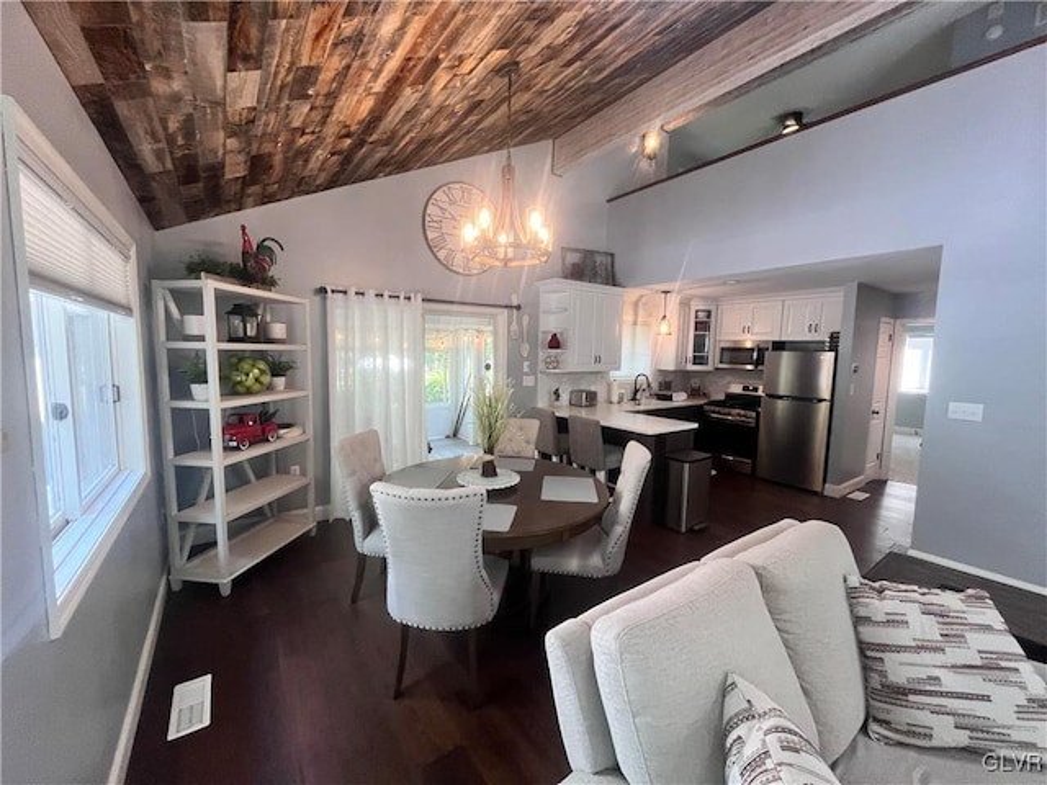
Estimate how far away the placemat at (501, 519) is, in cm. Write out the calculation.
Edge pixels: (482, 517), (514, 517)
Real size ≈ 14.9 cm
Size in the image = 514 - 482 = 32 px
Focal length ≈ 440 px
Depth = focal length * real size / size in the image = 440 * 14.9 / 32 = 204.9 cm
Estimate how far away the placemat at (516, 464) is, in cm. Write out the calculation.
Edge pixels: (496, 462), (534, 466)
Real size ≈ 26.4 cm
Size in the image = sqrt((534 - 496)^2 + (466 - 462)^2) = 38 px
Depth = focal length * real size / size in the image = 440 * 26.4 / 38 = 305.7 cm
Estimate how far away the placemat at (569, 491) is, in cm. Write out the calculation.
Edge pixels: (541, 490), (596, 490)
Real size ≈ 30.8 cm
Size in the image = 596 - 541 = 55 px
Depth = focal length * real size / size in the image = 440 * 30.8 / 55 = 246.4 cm
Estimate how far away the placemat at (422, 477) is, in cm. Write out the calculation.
Edge pixels: (387, 475), (449, 475)
Real size ≈ 37.3 cm
Size in the image = 449 - 387 = 62 px
Depth = focal length * real size / size in the image = 440 * 37.3 / 62 = 264.7 cm
